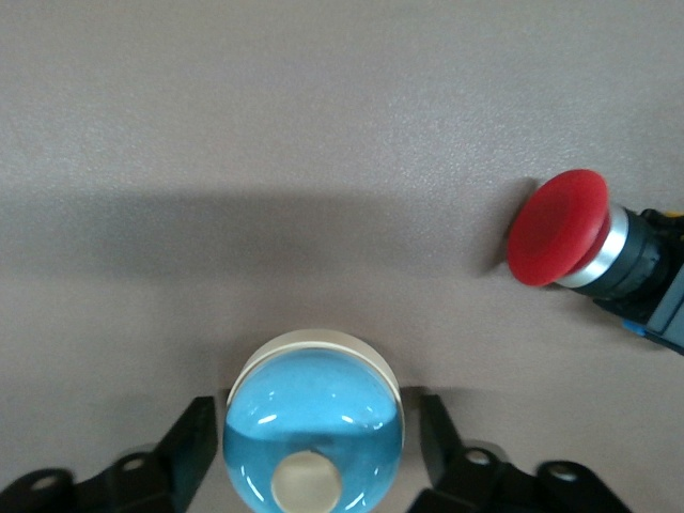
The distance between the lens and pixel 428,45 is 5.4 inches.
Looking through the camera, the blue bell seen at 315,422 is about 4.7 inches away.
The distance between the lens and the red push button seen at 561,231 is 4.6 inches.
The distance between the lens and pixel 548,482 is 3.8 inches.
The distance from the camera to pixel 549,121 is 5.5 inches.
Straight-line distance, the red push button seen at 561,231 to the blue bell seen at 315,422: 3.5 inches.
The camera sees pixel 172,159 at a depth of 5.6 inches.
